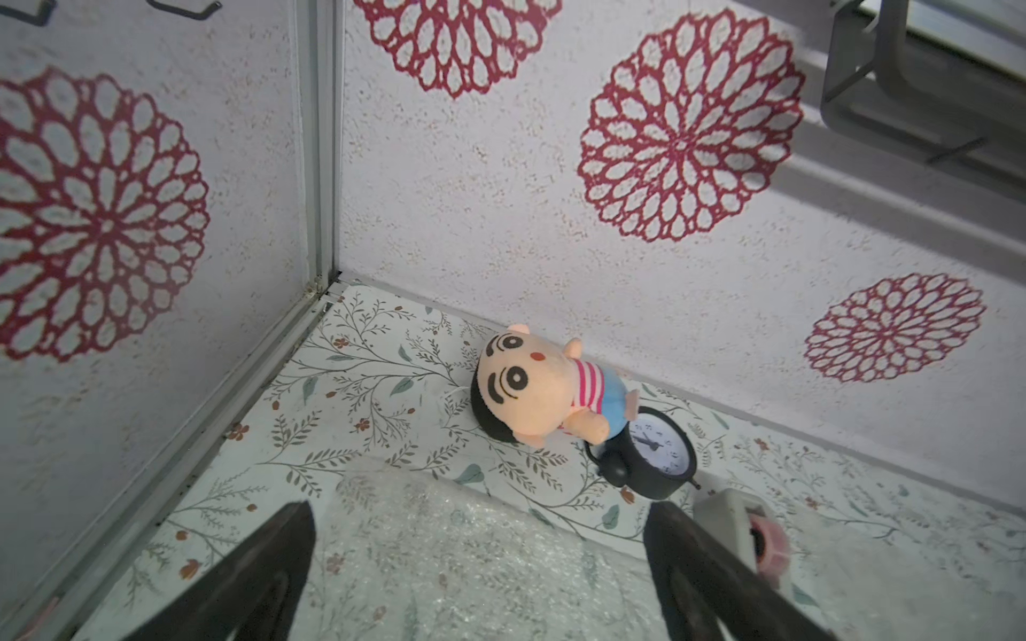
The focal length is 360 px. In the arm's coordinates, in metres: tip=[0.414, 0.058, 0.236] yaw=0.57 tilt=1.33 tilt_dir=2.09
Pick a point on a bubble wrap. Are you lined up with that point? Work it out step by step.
Bubble wrap: at (433, 564)
Spot straight below the gripper: below the picture
Error right in the picture ≈ 0.009 m
Error up in the picture ≈ 0.056 m
Picture right, in the arm's axes = (cos(yaw), sin(yaw)) = (cos(0.57), sin(0.57)) = (0.842, 0.540)
Picture up, in the arm's axes = (-sin(yaw), cos(yaw)) = (-0.540, 0.842)
Move = error right × picture right + error up × picture up = 0.009 × (0.842, 0.540) + 0.056 × (-0.540, 0.842) = (-0.023, 0.052) m
New position = tip + move = (0.414, 0.058) + (-0.023, 0.052) = (0.391, 0.110) m
Distance to move = √((-0.023)² + 0.052²) = 0.057 m
Lined up (within 0.02 m)? 0.057 ≥ 0.02, so no
